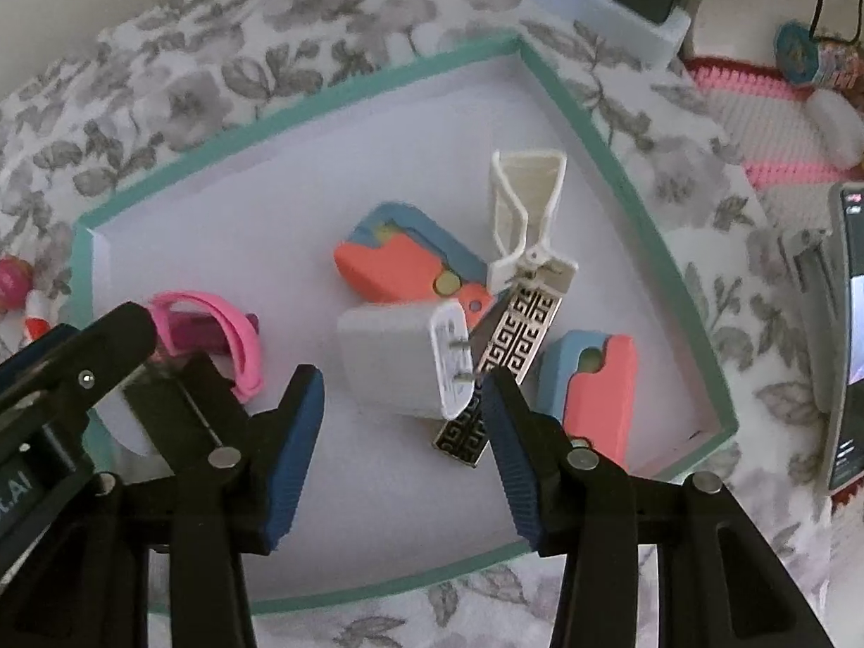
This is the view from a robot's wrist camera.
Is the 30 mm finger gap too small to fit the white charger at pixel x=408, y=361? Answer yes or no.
yes
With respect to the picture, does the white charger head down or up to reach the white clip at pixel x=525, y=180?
up
